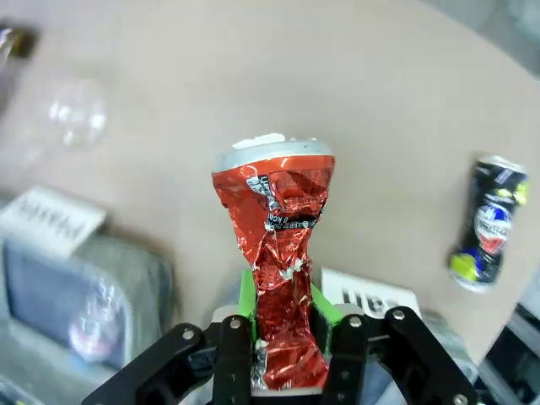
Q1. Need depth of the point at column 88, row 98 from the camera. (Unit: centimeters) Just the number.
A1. 26.0

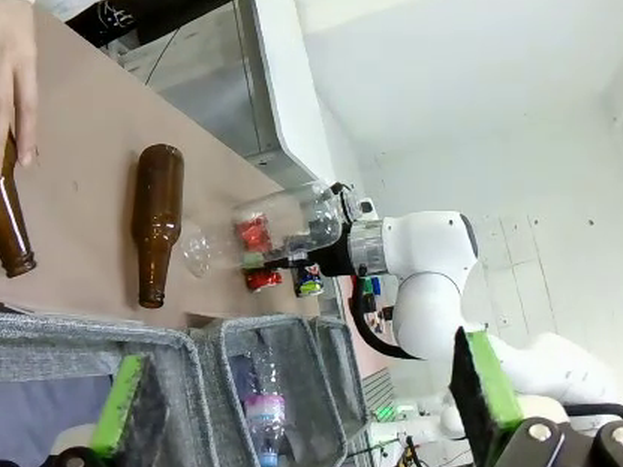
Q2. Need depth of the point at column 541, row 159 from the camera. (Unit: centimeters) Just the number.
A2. 328.6

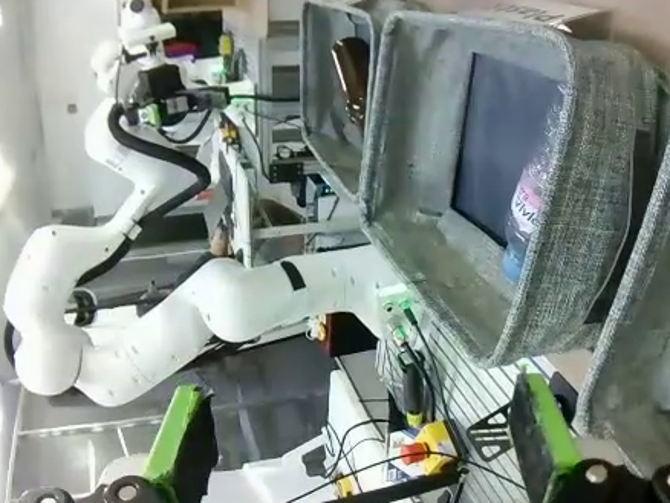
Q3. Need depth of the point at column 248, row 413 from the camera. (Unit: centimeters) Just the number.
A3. 401.6

